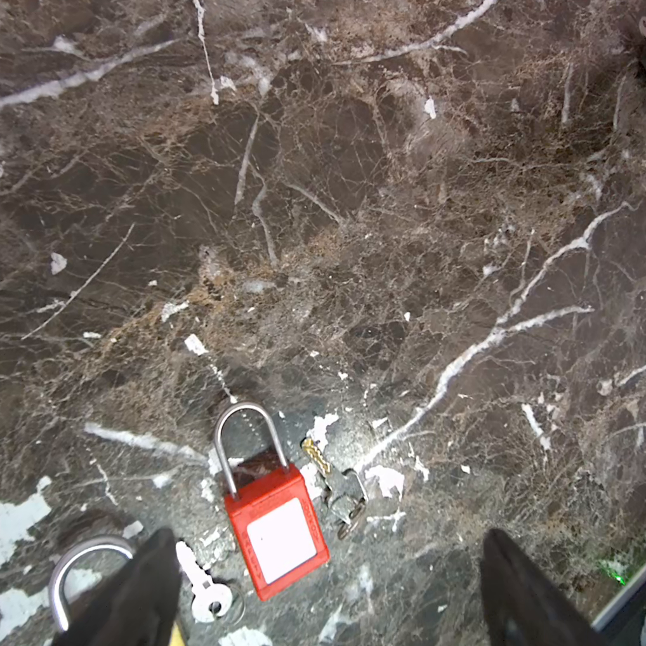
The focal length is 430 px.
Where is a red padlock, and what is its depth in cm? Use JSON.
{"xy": [272, 514], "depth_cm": 20.5}
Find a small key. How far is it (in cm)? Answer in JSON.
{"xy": [212, 594], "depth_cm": 21.3}
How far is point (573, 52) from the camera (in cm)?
30.5
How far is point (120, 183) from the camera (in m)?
0.198
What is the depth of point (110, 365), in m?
0.197
